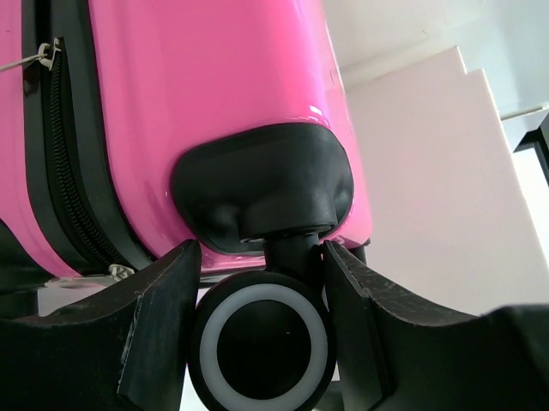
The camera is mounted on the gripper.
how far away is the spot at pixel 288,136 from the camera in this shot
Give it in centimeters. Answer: ~14.3 centimetres
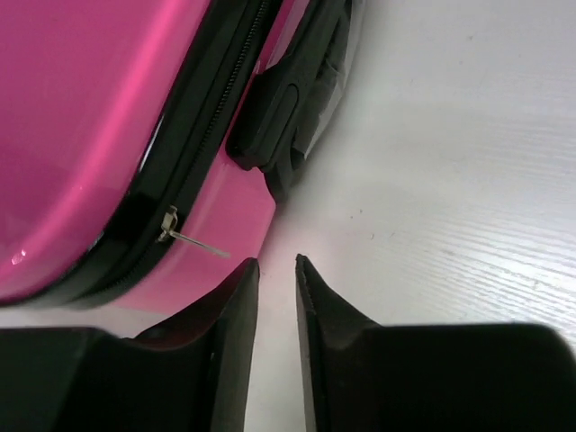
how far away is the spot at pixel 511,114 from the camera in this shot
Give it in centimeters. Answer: ~21.2 centimetres
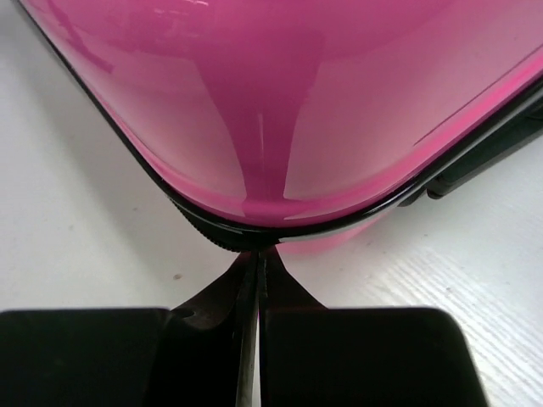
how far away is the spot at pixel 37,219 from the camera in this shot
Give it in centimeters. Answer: ~28.6 centimetres
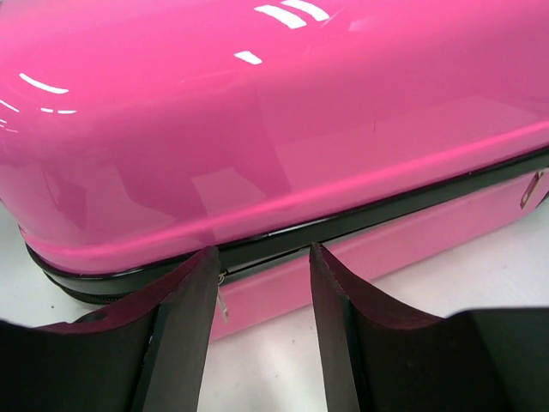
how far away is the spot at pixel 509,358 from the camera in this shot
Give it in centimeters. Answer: ~3.0 centimetres
